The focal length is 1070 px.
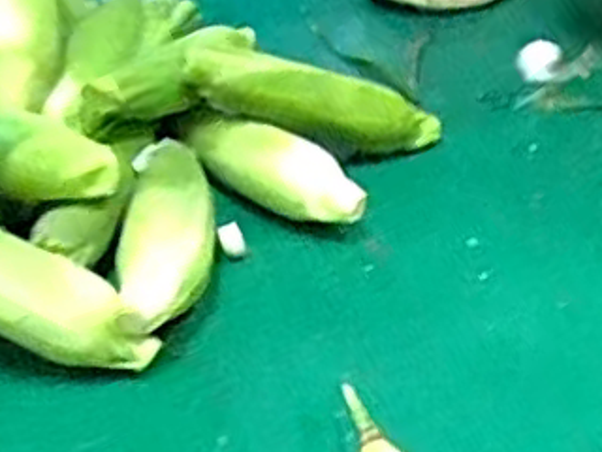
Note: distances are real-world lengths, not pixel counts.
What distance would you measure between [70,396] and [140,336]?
0.055 meters

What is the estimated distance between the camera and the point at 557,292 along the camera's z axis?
74.3 centimetres

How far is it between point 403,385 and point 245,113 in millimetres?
282

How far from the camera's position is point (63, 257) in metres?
0.699

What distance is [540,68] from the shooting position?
1.026 meters

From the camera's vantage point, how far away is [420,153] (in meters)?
0.900

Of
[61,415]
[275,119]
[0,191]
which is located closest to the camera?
[61,415]

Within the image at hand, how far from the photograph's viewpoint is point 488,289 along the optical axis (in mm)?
749

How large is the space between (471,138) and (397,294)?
0.238 meters

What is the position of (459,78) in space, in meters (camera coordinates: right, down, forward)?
(0.150, -0.140, 1.005)

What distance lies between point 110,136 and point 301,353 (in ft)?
0.817

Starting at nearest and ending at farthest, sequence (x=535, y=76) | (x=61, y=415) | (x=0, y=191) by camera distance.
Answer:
(x=61, y=415)
(x=0, y=191)
(x=535, y=76)

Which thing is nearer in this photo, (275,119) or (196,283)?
(196,283)

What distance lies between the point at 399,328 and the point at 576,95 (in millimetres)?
393

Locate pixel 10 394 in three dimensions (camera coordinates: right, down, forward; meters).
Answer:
(-0.175, 0.102, 0.667)

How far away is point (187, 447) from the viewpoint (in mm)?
624

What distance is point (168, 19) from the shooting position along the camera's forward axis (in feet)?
3.154

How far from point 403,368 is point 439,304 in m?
0.068

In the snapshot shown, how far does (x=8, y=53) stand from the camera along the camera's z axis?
0.766 metres

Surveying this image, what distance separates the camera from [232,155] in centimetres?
84.0

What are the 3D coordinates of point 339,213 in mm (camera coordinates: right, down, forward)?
(28, -9, 785)

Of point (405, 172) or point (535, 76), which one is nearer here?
point (405, 172)

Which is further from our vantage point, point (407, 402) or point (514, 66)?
point (514, 66)
